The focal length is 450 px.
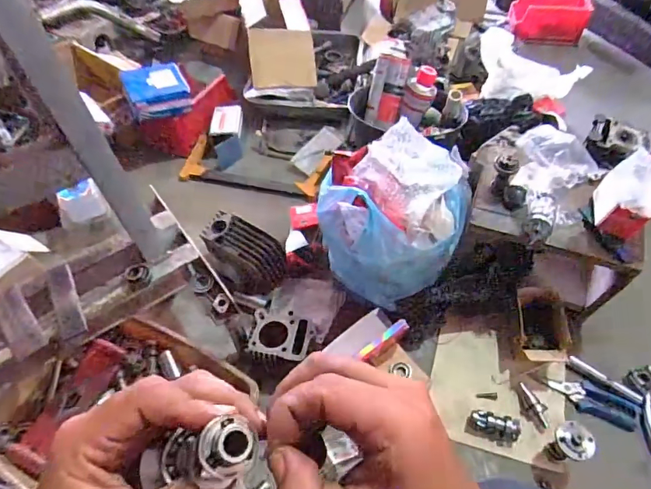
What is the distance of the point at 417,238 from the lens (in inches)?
27.24

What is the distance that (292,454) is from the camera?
0.205 metres

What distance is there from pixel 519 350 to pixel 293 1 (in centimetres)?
107.3

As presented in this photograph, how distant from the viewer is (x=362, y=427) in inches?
7.92

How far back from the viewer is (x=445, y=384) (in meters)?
0.807

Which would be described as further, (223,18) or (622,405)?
(223,18)

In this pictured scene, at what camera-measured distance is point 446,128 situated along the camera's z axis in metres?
0.870

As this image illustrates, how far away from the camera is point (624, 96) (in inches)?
54.06

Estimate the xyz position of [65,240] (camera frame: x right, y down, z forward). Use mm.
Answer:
(-532, -7, 987)

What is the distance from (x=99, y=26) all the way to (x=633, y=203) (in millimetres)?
1503

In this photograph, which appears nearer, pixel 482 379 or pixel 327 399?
pixel 327 399

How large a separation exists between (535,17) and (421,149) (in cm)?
113.7

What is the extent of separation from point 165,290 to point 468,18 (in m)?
1.474

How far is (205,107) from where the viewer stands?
1.194m

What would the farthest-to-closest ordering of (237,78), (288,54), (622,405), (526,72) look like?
1. (237,78)
2. (288,54)
3. (526,72)
4. (622,405)

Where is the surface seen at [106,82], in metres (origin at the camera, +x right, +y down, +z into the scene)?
(-0.616, -0.459, 1.343)

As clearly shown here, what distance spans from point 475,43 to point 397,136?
0.781 meters

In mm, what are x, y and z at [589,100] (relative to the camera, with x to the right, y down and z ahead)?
(897, -490, 1457)

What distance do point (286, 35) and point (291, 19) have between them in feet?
0.170

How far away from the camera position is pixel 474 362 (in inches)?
31.60

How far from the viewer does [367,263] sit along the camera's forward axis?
2.128ft

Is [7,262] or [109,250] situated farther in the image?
[7,262]

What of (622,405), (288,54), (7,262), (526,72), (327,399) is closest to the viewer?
(327,399)
